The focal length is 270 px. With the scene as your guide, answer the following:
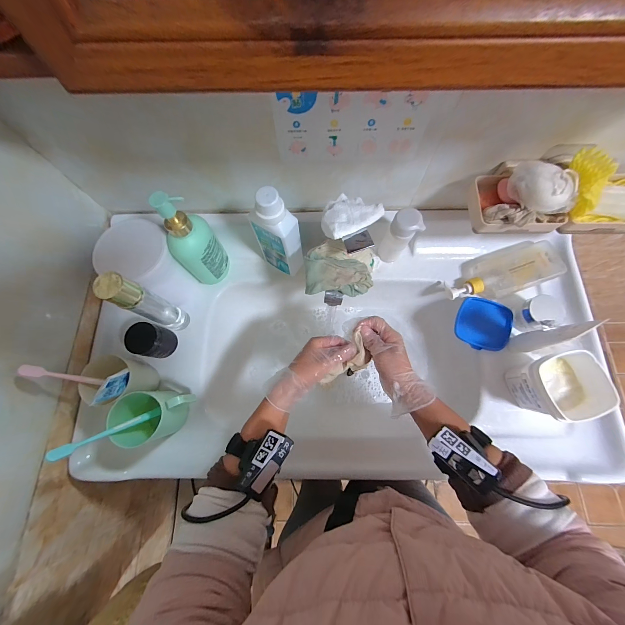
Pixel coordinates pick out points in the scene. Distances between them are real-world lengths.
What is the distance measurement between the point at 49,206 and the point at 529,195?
724mm

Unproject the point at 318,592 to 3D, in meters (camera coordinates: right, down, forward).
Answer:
(0.004, 0.194, 0.186)

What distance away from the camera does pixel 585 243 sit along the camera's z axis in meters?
0.640

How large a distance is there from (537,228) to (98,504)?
0.896 metres

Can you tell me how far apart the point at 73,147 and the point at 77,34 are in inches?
13.80

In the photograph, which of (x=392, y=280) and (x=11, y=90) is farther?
(x=392, y=280)

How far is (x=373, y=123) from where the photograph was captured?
0.357 metres

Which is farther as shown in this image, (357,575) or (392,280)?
(392,280)

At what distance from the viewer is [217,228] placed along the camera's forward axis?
51.9 cm

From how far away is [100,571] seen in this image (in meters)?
0.516

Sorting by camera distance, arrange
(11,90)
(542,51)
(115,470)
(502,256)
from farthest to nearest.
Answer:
1. (502,256)
2. (115,470)
3. (11,90)
4. (542,51)

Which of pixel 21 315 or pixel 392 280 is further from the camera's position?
pixel 392 280

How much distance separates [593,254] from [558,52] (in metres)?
0.772

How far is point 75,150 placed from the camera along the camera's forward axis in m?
0.422

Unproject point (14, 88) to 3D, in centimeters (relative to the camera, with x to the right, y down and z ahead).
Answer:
(-38.4, -28.9, 34.5)

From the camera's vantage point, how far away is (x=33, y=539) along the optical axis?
0.388 meters

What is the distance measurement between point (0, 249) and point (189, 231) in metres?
0.247

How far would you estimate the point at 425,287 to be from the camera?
1.874ft

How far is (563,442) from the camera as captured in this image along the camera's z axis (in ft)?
1.473

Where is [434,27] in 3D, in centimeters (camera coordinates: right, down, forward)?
(7.4, -17.2, 16.2)

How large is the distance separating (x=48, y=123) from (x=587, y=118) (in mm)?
739

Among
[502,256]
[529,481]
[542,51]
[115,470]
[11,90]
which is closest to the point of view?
[542,51]

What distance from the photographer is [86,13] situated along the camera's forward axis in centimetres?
15.8
